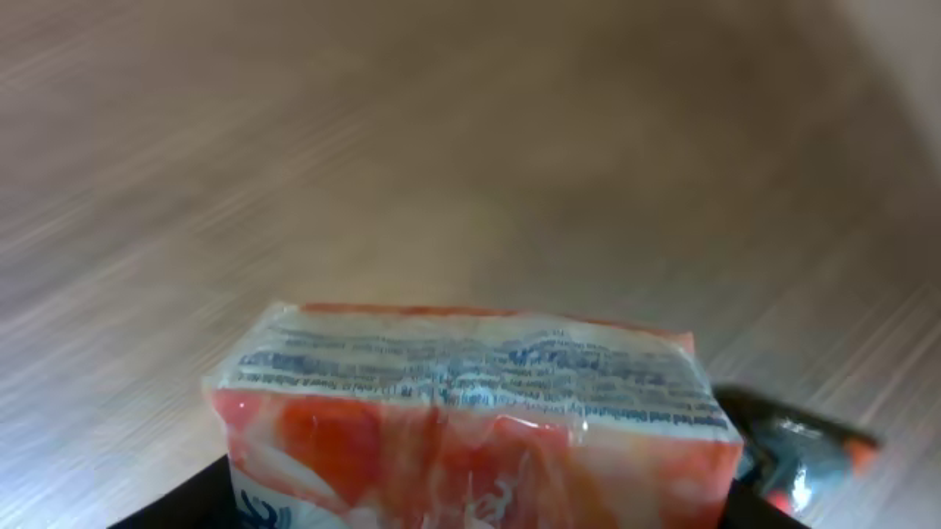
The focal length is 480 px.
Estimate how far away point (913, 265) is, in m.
0.236
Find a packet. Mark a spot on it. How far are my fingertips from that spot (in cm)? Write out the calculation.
Where the fingertips would meet: at (465, 438), depth ~ 9.5 cm
Packet: at (422, 418), depth ~ 6.2 cm
Ahead = object depth - fingertip depth = 6.2 - 9.5 = -3.3 cm
Right of the fingertips ~ -0.5 cm
Down from the fingertips ~ -1.5 cm
Total distance = sqrt(ahead**2 + right**2 + down**2) = sqrt((-3.3)**2 + (-0.5)**2 + (-1.5)**2) = 3.7 cm
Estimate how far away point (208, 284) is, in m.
0.164
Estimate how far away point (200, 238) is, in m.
0.165
